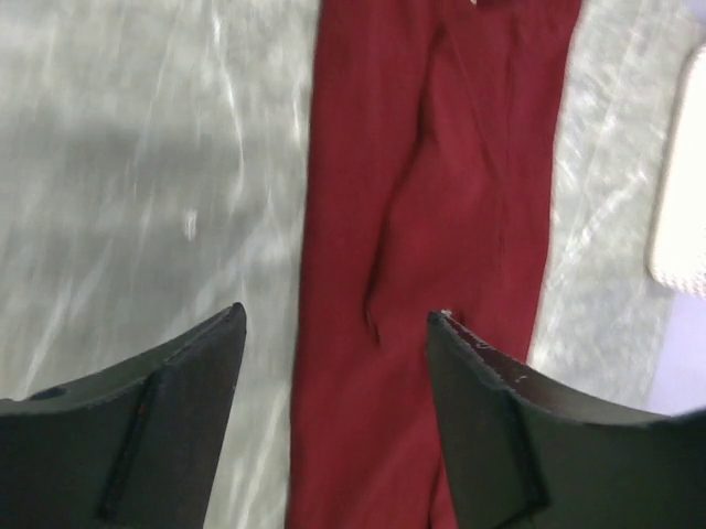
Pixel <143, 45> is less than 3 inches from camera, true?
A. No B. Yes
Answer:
A
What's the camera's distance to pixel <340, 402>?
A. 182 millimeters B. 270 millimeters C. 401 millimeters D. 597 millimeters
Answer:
B
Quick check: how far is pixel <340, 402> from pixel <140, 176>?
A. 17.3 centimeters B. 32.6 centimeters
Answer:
A
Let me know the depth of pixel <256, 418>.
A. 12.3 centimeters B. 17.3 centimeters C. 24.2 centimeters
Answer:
C
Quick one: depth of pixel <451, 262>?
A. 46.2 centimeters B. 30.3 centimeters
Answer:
B
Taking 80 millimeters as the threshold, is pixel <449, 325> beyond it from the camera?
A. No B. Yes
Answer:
B
